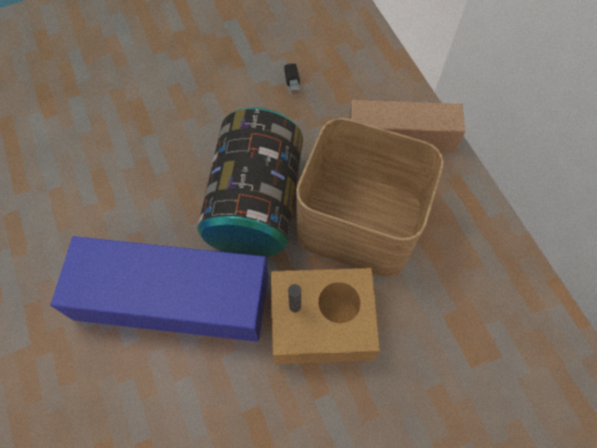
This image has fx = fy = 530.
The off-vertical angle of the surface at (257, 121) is 89°.
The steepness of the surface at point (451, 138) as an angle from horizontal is 90°.
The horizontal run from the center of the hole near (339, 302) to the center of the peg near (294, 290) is 3.4 centimeters.
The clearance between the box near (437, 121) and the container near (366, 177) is 2.5 centimeters.
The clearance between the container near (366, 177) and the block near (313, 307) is 1.1 centimeters.
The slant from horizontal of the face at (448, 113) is 0°.
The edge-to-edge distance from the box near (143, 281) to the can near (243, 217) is 1.3 centimeters.
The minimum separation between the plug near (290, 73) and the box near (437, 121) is 5.9 centimeters.
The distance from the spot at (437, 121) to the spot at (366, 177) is 8.1 centimeters.
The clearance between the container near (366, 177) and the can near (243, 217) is 0.4 centimeters.
